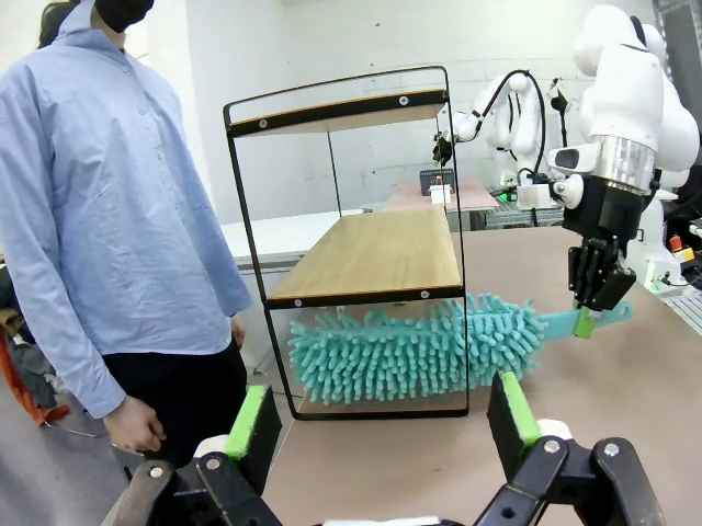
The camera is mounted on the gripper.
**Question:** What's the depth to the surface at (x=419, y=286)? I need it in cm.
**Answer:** 37.5 cm

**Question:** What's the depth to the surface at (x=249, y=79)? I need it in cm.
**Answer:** 244.0 cm

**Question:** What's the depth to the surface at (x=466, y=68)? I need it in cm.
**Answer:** 316.6 cm

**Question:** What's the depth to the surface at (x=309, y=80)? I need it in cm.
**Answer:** 338.7 cm

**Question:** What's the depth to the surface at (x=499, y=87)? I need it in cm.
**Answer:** 177.6 cm

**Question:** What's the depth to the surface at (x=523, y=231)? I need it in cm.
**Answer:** 105.2 cm

